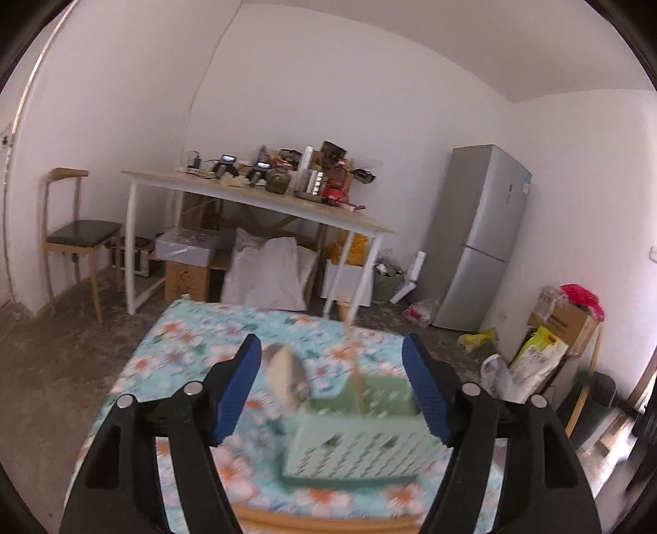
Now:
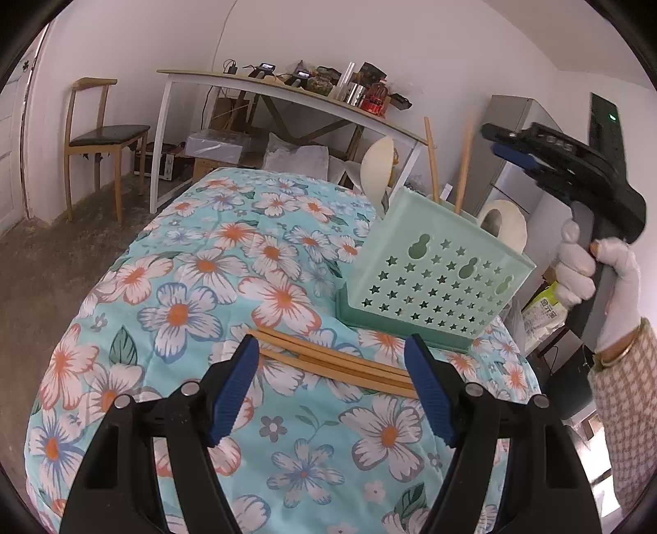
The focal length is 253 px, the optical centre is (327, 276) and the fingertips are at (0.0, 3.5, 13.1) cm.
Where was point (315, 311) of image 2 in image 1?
[255, 482]
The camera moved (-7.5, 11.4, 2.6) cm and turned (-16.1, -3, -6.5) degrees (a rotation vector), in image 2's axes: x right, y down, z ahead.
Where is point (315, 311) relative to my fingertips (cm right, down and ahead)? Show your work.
Match in image 1: (255, 482)
Lens distortion: too large to triangulate
Depth ≈ 22.2 cm
Right of the camera = (x − centre x) × depth ÷ focal length = (315 − 327) × 22.2 ÷ 253 = -1.1 cm
Down from the camera = (y − centre y) × depth ÷ focal length = (311 − 276) × 22.2 ÷ 253 = 3.1 cm
Offset = (right, down, depth) − fingertips = (-1.1, 3.1, 22.2) − (0.0, 3.5, 13.1) = (-1.1, -0.4, 9.1) cm
Between the fingers? no
